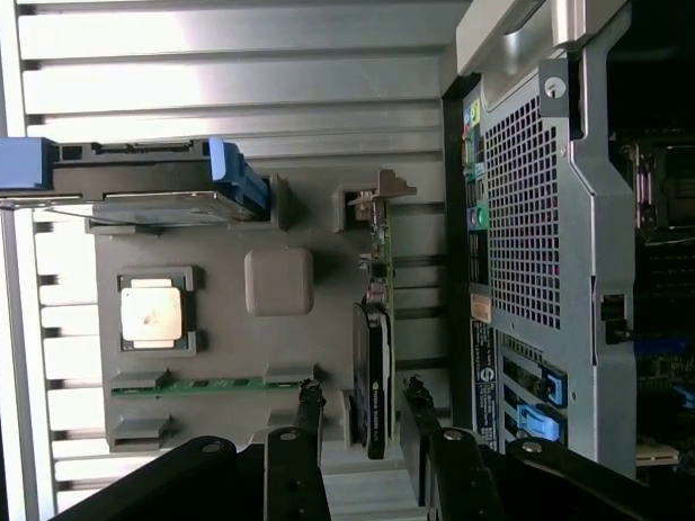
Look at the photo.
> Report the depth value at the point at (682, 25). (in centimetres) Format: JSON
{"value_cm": 27.3}
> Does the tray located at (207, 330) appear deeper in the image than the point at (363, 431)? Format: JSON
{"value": true}
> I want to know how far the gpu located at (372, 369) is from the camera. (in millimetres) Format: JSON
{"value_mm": 259}
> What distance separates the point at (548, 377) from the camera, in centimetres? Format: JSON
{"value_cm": 20.6}
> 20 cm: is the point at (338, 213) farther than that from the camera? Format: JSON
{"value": true}
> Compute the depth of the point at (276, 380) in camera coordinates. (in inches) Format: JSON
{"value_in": 12.2}
